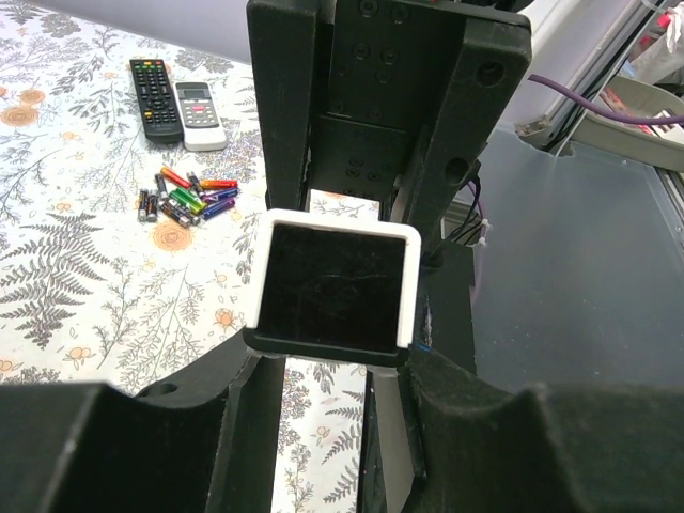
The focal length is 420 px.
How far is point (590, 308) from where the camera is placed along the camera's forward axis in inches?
21.68

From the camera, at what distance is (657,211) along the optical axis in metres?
0.722

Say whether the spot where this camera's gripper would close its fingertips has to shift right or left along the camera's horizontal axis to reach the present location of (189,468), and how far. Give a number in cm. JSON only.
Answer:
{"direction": "left", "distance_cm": 1.8}

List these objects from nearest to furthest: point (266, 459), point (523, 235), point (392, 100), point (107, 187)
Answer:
point (266, 459), point (392, 100), point (107, 187), point (523, 235)

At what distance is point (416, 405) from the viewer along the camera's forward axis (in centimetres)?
6.8

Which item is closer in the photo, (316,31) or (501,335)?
(316,31)

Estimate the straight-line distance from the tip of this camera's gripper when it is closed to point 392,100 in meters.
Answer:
0.081

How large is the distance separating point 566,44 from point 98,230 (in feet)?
2.303

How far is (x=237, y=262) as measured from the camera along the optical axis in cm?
46.6

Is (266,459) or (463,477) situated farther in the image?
(266,459)

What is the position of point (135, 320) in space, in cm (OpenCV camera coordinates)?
(-19.1, 5.7, 40.2)

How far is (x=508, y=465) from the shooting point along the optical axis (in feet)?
0.132

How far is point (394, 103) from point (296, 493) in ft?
1.060

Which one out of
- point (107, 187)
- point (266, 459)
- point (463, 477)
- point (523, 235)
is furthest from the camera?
point (523, 235)

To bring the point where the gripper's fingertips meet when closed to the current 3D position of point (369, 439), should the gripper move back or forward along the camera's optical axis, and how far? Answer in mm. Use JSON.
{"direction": "forward", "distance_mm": 240}

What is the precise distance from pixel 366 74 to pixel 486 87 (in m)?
0.043

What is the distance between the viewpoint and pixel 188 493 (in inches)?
2.28

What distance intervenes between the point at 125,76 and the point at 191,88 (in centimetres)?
10.2

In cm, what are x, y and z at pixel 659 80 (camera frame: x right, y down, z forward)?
(94.3, -51.9, 119.7)

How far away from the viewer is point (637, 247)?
650 mm

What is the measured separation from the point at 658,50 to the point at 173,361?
4.743 ft

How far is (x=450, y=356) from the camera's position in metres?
0.458

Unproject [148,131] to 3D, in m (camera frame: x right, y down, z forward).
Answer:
(-0.230, -0.159, 0.515)

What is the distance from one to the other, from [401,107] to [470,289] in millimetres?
404

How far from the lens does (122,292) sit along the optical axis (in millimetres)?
415

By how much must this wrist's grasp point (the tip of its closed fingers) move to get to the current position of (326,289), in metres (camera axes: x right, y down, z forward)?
(0.000, -0.012, -0.067)
